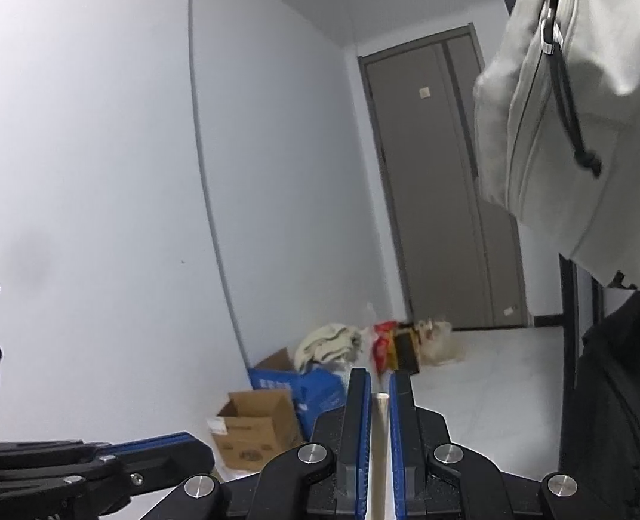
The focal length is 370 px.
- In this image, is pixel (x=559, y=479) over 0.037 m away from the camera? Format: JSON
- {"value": true}
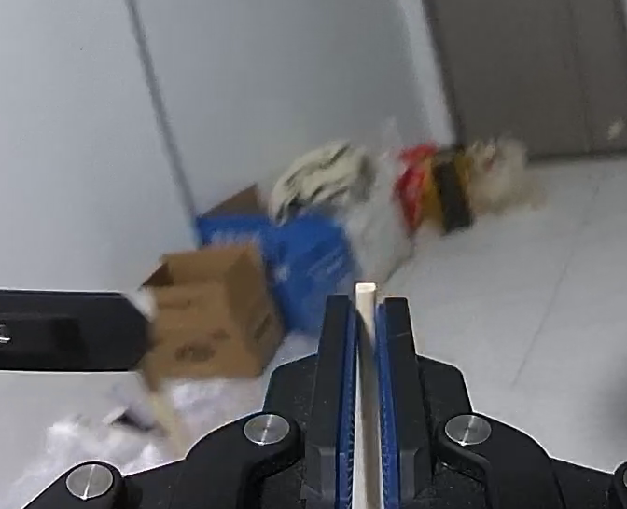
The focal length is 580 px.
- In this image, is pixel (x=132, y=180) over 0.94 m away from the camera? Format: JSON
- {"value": true}
